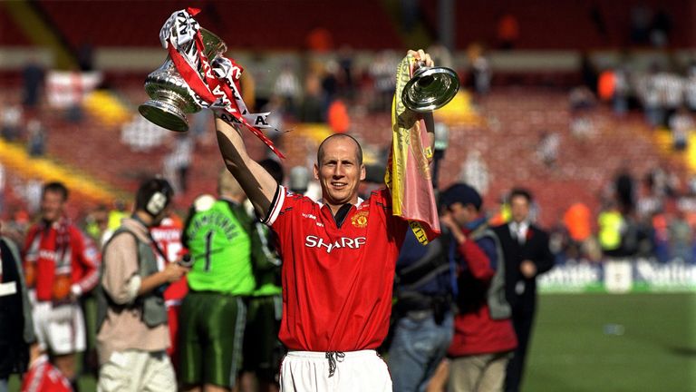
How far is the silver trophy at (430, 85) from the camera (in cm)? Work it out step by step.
Edges: (403, 88), (459, 88)
Real span ≈ 26.1 cm
Span in pixels = 459 − 403 = 56 px
Focal length ≈ 2230 px
Distance from the camera = focal length × real span ÷ span in pixels = 2230 × 26.1 ÷ 56 = 1039.3 cm
